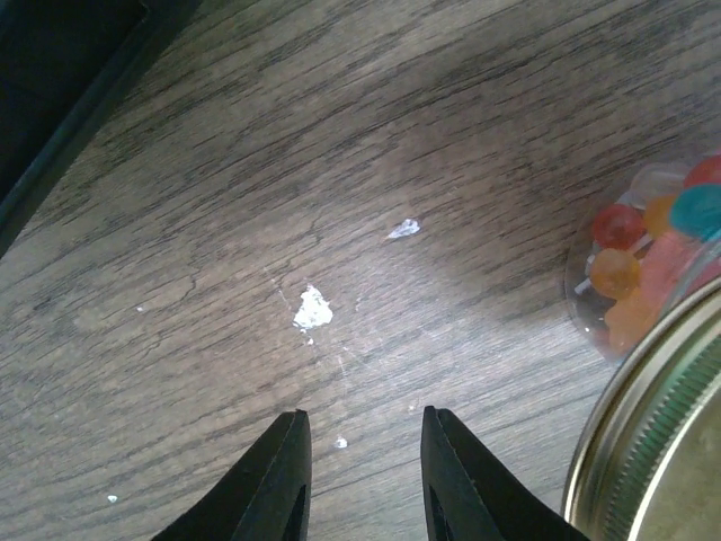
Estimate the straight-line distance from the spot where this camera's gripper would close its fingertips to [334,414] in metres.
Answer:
0.079

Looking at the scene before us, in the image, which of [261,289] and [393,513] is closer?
[261,289]

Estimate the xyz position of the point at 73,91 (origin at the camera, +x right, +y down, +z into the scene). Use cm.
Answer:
(-6.4, -4.0, 9.6)

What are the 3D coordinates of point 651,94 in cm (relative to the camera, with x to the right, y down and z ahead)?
(8.6, -5.4, 13.1)

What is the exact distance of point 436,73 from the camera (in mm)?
127

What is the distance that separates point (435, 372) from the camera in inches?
6.50

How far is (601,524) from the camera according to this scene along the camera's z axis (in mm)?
76

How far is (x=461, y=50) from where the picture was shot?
125mm

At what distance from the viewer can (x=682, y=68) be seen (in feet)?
0.421

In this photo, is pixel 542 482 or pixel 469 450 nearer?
pixel 469 450

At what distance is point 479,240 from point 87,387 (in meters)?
0.152

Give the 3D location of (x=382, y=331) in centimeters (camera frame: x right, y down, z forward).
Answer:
(0.6, 2.0, 15.8)

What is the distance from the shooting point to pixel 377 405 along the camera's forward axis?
0.557ft

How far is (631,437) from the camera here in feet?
0.238

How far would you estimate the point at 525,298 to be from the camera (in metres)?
0.155

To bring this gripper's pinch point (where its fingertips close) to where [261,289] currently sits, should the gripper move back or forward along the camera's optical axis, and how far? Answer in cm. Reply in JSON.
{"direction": "forward", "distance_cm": 5.5}

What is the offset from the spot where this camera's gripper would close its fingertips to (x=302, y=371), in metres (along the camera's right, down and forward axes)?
(-0.024, 0.001, 0.068)

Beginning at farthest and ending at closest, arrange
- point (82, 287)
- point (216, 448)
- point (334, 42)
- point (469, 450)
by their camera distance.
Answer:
point (216, 448) > point (82, 287) > point (334, 42) > point (469, 450)

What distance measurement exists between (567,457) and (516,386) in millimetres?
45

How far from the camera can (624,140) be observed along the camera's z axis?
0.136 m

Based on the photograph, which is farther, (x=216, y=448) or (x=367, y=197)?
(x=216, y=448)

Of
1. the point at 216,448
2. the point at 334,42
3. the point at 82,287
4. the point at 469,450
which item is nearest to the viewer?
the point at 469,450

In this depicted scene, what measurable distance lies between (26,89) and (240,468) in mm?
89

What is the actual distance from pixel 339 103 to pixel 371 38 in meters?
0.019

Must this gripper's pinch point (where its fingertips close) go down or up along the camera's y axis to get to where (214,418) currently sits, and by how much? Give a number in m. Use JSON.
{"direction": "down", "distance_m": 0.021}

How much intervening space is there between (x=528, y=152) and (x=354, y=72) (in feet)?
0.192

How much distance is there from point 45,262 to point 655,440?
0.172 m
